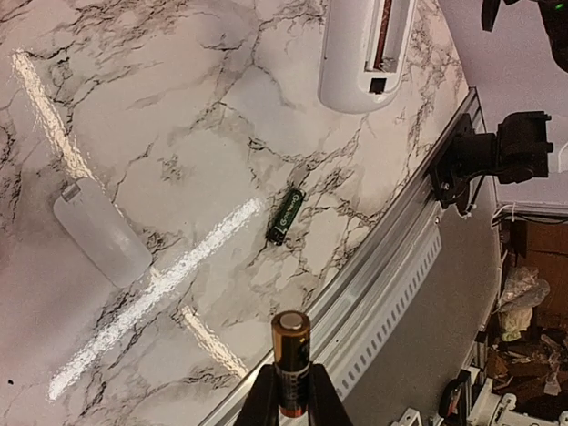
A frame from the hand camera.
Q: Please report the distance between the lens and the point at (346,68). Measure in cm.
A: It's about 11.8 centimeters away.
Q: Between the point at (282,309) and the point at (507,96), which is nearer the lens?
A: The point at (282,309), it seems.
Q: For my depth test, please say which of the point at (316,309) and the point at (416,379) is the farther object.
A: I'd go with the point at (416,379).
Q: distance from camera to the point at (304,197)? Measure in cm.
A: Somewhere near 21.7 centimeters.
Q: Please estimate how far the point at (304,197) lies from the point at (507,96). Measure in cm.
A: About 53.5 centimeters apart.
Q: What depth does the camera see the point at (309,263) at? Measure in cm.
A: The point at (309,263) sits about 23.5 centimeters away.
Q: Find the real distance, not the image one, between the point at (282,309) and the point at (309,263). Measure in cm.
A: Just about 4.1 centimeters.
